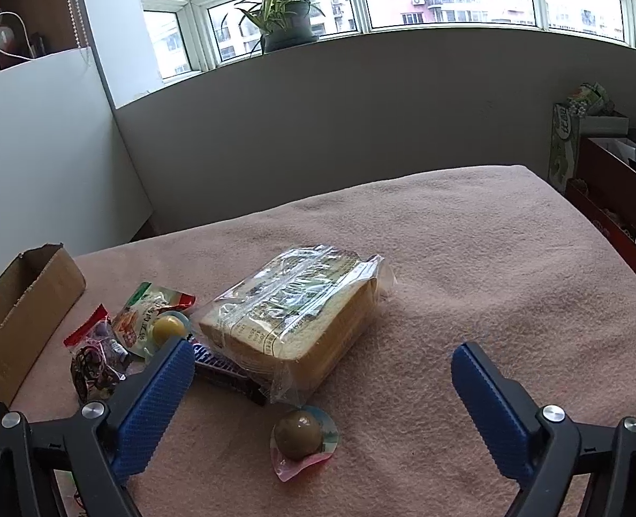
The camera sees point (384, 470) at a depth of one hundred forty-four millimetres.
The image puts point (145, 386) at a depth of seventy-nine millimetres.
From the lens, point (151, 333) is about two hundred forty-nine millimetres away.
As for point (447, 507) and point (86, 257), the farther away is point (86, 257).
The camera sees point (489, 266) at a depth of two hundred thirty-nine millimetres.
The range from the camera to point (463, 494) is one hundred twenty-three millimetres.
